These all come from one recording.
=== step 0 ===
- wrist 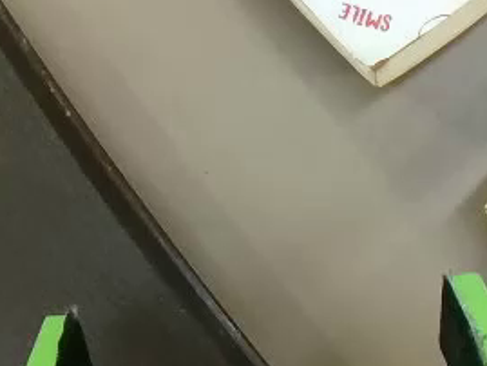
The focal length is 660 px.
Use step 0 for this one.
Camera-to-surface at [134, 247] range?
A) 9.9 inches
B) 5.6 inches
A
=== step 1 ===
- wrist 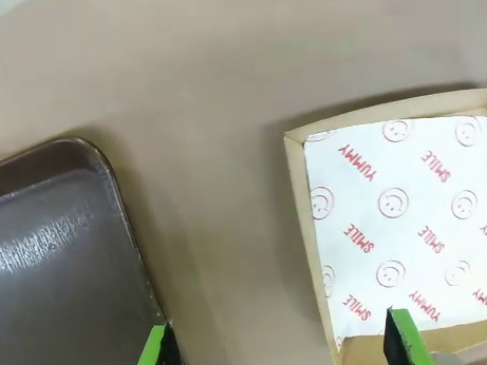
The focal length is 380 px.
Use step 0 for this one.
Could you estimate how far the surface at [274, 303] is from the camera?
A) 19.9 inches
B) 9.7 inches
B
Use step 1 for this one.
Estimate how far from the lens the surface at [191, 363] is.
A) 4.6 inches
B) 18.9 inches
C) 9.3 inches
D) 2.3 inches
C
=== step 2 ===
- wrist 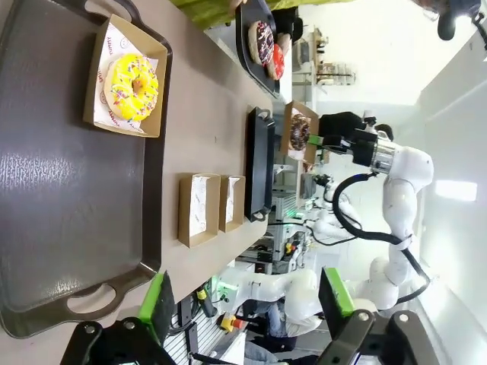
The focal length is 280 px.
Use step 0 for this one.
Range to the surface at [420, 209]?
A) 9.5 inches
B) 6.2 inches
A
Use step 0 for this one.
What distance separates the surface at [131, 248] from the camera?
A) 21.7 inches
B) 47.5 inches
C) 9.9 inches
C
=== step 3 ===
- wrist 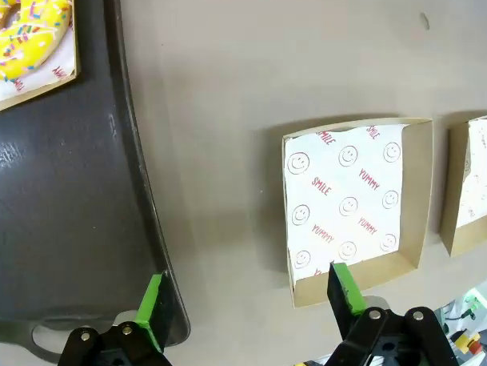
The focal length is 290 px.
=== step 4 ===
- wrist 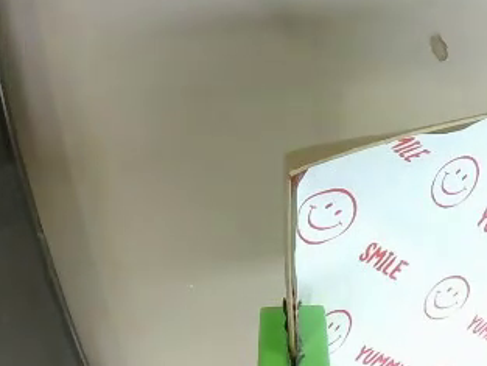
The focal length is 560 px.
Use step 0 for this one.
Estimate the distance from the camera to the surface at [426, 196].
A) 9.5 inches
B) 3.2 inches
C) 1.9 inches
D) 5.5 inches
A
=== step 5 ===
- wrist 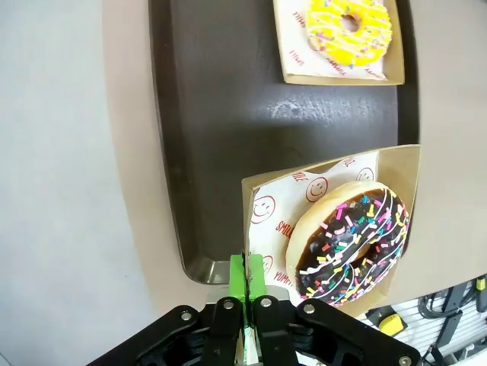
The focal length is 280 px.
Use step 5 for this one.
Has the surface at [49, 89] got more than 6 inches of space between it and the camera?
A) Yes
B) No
A
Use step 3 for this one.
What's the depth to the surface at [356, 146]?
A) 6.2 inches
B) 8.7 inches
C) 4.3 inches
B
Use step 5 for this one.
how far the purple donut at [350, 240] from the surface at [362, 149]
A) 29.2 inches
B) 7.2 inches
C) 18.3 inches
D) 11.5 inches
B
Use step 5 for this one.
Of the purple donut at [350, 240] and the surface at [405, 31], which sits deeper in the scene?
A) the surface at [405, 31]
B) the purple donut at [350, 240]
A
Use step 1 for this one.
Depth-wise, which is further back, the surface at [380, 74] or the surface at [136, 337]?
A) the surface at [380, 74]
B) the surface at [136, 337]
B
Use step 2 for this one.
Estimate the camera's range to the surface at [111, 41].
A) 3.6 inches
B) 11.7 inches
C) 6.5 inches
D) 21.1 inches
B
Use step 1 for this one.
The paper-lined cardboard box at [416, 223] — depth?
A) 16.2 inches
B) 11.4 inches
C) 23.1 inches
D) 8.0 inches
D
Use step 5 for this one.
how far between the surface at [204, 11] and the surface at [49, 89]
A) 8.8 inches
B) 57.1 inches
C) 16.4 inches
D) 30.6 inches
A
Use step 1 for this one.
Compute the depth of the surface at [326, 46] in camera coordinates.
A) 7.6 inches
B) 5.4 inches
A
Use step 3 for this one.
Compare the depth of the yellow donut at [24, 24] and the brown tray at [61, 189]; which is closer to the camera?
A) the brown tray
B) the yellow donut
B
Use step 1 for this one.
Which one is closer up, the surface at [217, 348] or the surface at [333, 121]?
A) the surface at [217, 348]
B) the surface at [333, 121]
B
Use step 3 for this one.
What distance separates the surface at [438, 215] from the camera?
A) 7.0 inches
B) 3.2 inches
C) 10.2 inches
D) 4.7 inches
C
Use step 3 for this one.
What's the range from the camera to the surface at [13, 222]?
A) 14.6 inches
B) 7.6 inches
B
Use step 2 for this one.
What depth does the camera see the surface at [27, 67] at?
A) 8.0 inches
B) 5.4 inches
A
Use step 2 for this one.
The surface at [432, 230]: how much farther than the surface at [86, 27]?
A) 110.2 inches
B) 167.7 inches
A
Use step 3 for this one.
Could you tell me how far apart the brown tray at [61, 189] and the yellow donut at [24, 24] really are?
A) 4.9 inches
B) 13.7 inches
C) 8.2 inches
A
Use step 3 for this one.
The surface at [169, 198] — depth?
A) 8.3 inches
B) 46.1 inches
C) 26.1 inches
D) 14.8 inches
A
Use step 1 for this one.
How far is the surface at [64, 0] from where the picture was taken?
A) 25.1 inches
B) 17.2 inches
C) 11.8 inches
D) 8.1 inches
D
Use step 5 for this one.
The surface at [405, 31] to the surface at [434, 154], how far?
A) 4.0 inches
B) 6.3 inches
B
